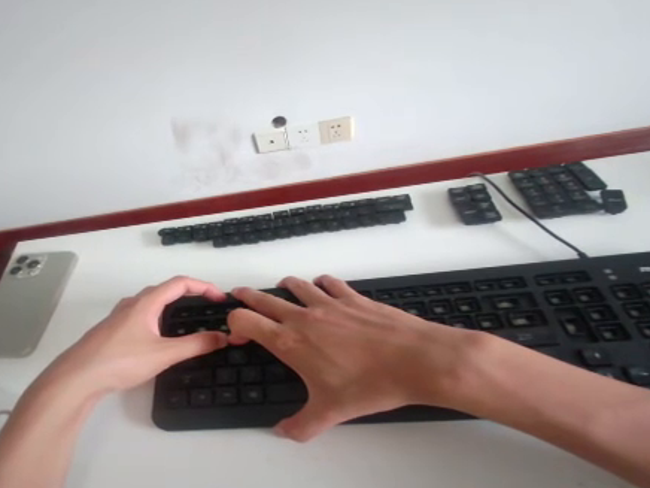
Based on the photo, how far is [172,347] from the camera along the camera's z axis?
0.298 meters

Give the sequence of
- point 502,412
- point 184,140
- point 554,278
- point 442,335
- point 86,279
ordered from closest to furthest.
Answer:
point 502,412 < point 442,335 < point 554,278 < point 86,279 < point 184,140

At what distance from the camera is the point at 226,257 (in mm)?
446

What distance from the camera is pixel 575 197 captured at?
0.467 m

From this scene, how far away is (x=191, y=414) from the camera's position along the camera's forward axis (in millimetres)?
315

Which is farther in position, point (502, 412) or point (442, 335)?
point (442, 335)

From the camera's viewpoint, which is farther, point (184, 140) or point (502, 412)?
point (184, 140)

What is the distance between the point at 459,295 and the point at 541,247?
0.097m

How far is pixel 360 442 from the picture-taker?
0.986ft

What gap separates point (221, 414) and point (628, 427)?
9.09 inches

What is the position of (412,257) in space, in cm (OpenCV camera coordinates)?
(7.2, 1.7, 42.0)

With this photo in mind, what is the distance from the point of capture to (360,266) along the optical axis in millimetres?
411

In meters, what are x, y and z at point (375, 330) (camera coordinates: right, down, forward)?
(0.028, 0.068, 0.279)

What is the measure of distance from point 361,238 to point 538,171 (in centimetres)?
19.4

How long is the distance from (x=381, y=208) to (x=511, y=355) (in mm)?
257

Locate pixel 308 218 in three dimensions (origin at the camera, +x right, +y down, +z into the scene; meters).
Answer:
(-0.020, -0.033, 0.475)

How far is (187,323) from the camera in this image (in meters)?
0.378

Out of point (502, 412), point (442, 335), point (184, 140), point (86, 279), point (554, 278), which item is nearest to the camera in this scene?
point (502, 412)

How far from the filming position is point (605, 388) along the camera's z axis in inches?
9.65

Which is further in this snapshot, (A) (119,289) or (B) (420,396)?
(A) (119,289)

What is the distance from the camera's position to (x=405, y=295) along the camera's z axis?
0.387m

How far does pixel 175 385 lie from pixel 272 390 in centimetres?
7.7

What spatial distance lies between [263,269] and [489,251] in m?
0.193
